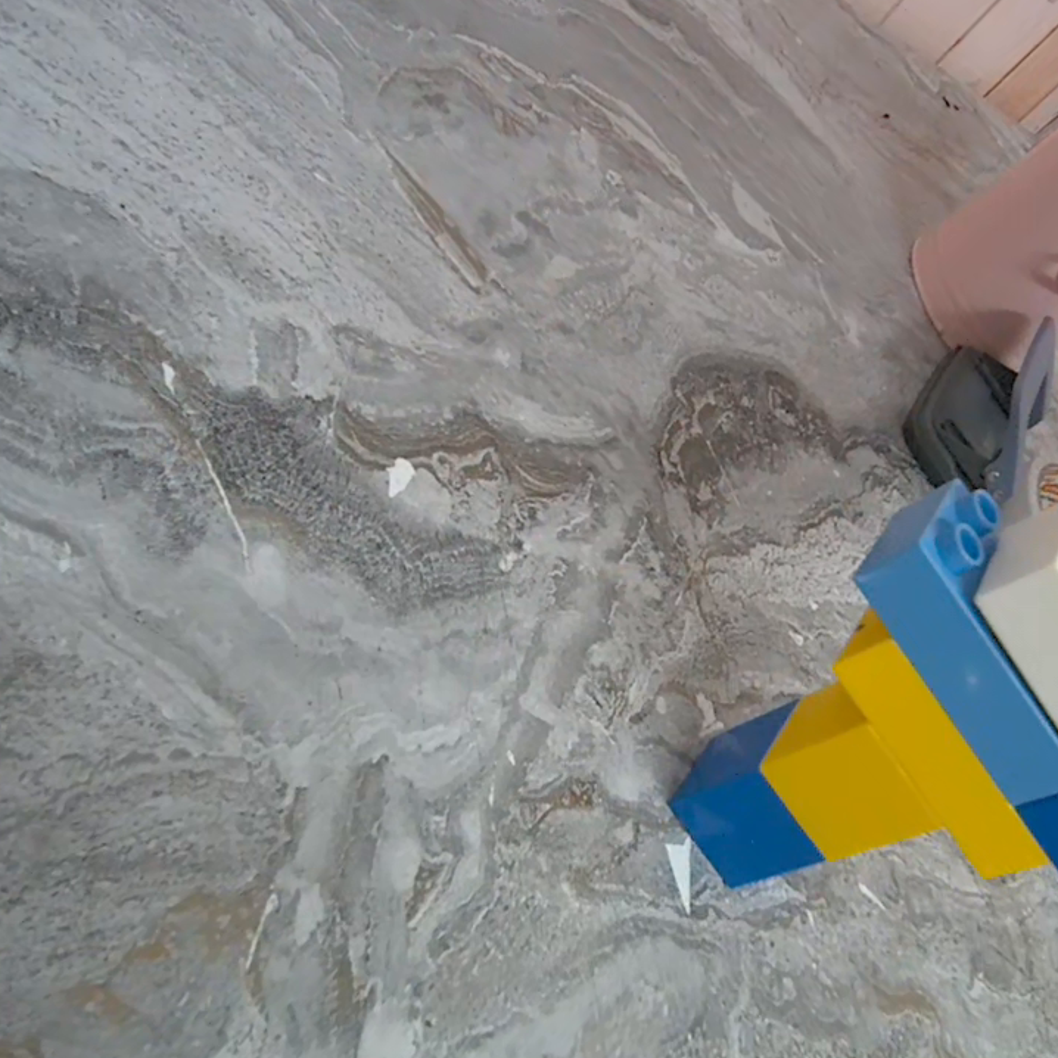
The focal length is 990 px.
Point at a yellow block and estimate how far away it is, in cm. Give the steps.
Pixel: (902, 712)
Opposite edges: (851, 638), (1016, 873)
Size in the image = √((1016 − 851)² + (873 − 638)²) = 287 px
True size ≈ 6.6 cm
Distance = focal length × true size ÷ size in the image = 990 × 6.6 ÷ 287 = 22.8 cm
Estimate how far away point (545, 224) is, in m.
0.353
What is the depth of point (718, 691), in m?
0.319
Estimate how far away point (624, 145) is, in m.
0.404
